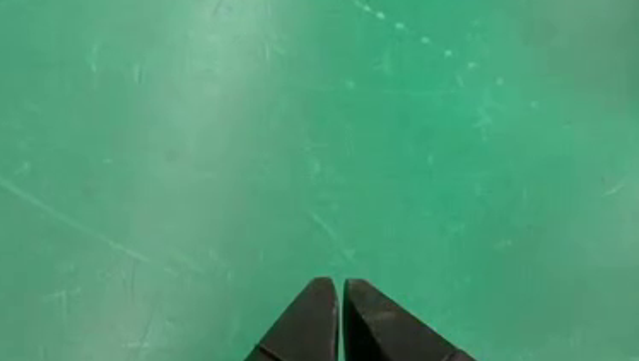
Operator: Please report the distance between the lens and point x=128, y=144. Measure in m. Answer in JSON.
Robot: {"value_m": 0.145}
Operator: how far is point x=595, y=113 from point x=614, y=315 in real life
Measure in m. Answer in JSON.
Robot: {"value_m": 0.068}
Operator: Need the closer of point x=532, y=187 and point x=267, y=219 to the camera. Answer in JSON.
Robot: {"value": "point x=267, y=219"}
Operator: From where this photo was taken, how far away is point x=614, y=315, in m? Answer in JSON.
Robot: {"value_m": 0.156}
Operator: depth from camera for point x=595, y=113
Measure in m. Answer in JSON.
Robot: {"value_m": 0.188}
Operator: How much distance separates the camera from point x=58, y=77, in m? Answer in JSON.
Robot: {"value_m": 0.149}
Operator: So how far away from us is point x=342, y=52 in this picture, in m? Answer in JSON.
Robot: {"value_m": 0.175}
